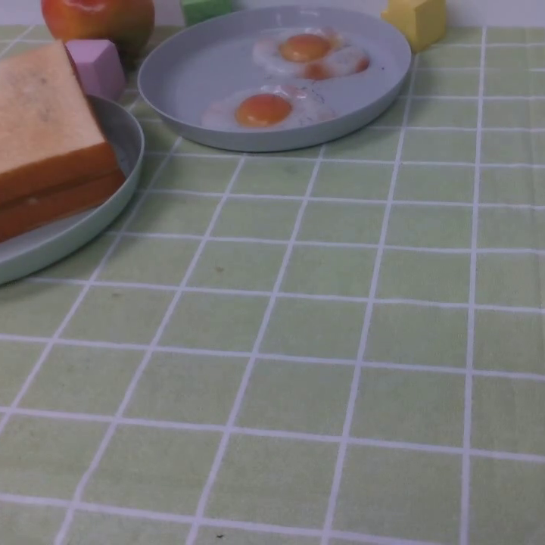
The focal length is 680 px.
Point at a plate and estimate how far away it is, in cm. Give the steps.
Pixel: (200, 66)
Edges: (141, 94), (410, 64)
Apparent span = √((410 - 141)² + (94 - 64)²) = 271 px
True span ≈ 18.4 cm
Depth = focal length · true span / apparent span = 680 · 18.4 / 271 = 46.2 cm
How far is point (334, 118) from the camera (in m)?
0.41
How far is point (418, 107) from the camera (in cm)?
45.6
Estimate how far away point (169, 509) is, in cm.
25.7
